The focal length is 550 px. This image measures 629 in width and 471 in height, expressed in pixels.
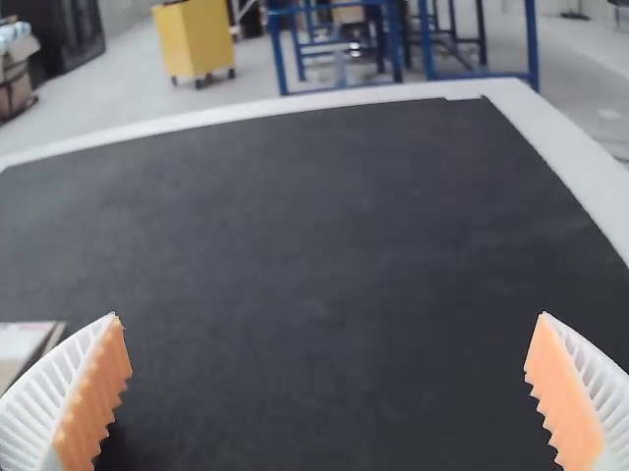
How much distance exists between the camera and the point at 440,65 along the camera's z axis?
4.019 metres

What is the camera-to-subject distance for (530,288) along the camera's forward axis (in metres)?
0.423

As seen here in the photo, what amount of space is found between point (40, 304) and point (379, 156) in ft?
1.542

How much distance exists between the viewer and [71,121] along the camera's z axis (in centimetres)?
437.9

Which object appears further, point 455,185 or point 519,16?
point 519,16

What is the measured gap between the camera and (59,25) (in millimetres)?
5882

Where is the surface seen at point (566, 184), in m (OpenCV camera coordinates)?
(0.291, -0.074, 0.581)

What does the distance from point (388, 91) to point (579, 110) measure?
258.3 centimetres

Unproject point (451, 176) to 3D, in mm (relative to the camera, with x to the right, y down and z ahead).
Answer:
(157, -86, 636)

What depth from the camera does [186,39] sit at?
14.260ft

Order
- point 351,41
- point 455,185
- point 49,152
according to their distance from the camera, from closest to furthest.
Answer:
point 455,185
point 49,152
point 351,41

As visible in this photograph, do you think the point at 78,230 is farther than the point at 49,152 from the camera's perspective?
No

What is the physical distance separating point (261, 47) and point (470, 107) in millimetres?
5472

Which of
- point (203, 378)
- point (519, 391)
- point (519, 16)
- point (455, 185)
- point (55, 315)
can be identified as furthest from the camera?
point (519, 16)

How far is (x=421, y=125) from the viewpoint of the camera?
2.664 feet

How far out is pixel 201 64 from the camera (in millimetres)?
4540

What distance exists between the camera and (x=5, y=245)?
0.645 metres

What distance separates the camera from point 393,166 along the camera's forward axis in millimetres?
681

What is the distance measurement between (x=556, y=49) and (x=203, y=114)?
15.600ft

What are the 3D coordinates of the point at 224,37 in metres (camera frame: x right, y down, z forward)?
(-0.897, -1.938, 4.593)

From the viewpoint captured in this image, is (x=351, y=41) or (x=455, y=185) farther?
(x=351, y=41)

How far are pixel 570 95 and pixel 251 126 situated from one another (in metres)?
3.136

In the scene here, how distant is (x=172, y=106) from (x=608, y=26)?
227.35 inches
